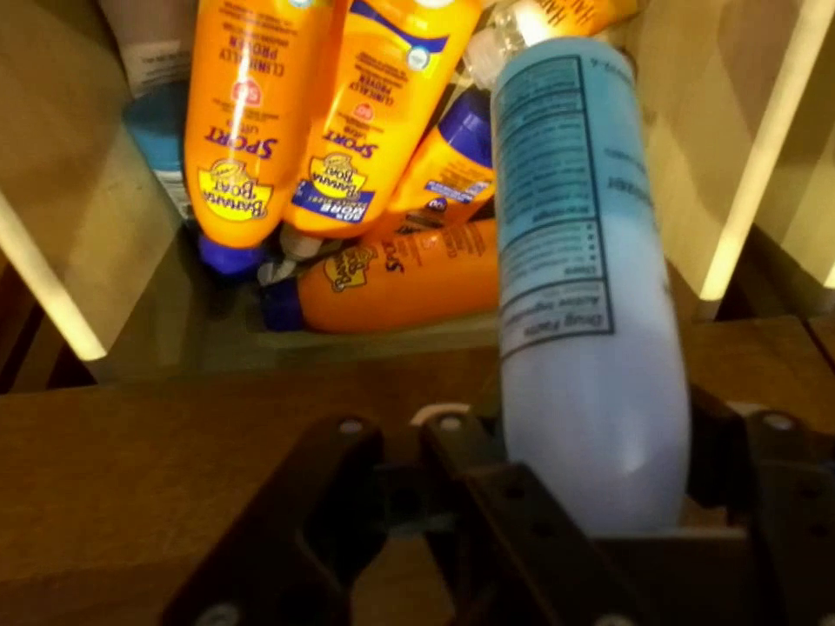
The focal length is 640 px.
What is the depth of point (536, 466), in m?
0.103
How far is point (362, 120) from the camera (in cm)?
34.2
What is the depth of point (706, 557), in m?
0.091
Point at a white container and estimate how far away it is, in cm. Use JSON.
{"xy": [591, 357], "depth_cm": 12.3}
